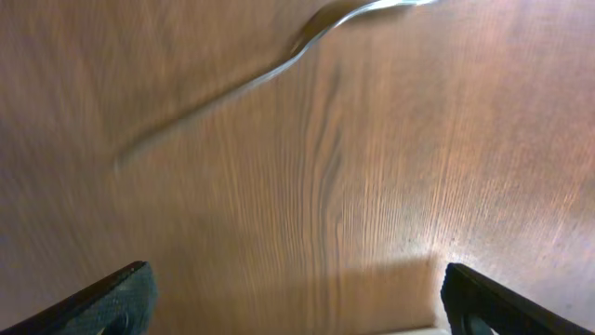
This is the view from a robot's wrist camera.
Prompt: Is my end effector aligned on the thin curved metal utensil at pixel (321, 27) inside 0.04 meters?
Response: No

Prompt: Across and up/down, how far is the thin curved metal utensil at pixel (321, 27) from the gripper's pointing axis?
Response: 0.013 meters to the right, 0.072 meters up

